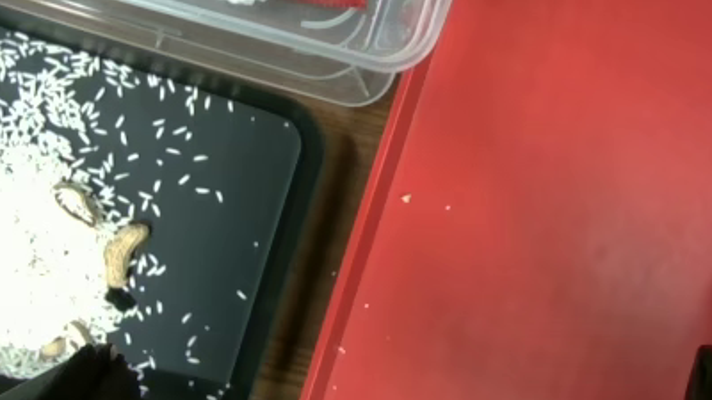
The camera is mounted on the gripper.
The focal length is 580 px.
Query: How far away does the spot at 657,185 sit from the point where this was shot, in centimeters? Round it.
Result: Around 34 centimeters.
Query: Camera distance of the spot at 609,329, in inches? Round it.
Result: Around 14 inches.
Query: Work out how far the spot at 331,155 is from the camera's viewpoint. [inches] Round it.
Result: Around 12 inches.
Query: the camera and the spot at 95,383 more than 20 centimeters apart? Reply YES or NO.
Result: NO.
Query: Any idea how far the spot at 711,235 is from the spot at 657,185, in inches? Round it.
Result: Around 2 inches.
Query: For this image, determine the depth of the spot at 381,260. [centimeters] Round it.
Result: Around 32 centimeters.
